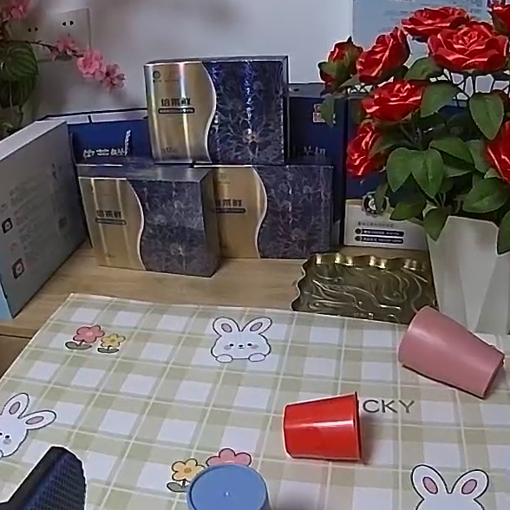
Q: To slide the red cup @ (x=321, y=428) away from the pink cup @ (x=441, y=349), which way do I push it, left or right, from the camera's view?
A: Left
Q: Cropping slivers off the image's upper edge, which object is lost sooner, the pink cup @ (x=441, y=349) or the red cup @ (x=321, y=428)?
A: The pink cup
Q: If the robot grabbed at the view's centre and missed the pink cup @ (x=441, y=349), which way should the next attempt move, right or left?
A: Right
